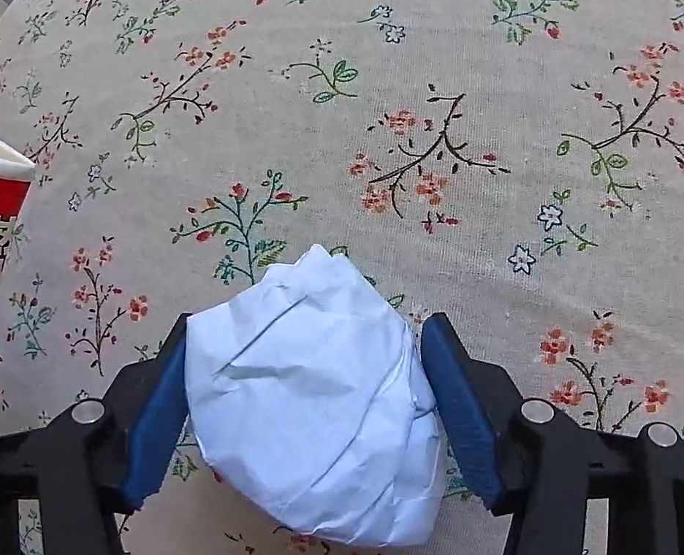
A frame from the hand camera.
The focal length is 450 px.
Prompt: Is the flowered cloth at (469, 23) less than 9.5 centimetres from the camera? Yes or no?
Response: no

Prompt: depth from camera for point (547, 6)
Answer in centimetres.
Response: 15.1 centimetres

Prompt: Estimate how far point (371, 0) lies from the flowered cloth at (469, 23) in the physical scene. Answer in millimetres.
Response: 46 millimetres

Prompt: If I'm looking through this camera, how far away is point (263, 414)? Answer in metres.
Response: 0.090 metres

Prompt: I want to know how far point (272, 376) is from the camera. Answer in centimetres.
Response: 9.4 centimetres

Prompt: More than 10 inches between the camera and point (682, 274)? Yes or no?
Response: no

